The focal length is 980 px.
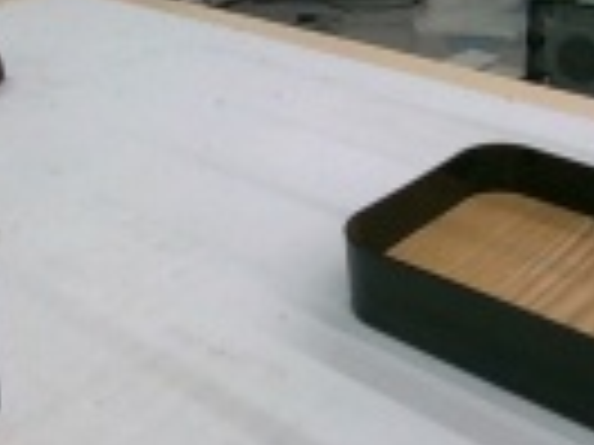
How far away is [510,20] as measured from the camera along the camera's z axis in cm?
268.8

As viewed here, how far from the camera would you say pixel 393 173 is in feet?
1.40

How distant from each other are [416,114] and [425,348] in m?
0.20

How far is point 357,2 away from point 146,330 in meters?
2.64

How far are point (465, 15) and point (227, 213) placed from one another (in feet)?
8.00

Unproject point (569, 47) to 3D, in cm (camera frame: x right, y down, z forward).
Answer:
(45.6, -29.5, 164.3)

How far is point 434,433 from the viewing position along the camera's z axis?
27.9 centimetres

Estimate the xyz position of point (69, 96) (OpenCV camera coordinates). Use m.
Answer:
(-0.124, -0.069, 0.531)

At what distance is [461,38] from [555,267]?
2336 mm

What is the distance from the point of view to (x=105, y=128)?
1.606 feet

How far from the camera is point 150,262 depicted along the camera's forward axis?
369 millimetres

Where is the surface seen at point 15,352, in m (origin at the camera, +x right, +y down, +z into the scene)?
(-0.093, 0.043, 0.323)

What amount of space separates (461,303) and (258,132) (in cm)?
20.5

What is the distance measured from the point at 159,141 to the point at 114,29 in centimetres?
19.4

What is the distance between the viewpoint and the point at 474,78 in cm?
56.7

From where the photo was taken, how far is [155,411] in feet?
0.96

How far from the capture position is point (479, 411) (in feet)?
0.94

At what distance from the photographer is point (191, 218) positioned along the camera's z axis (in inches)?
15.81
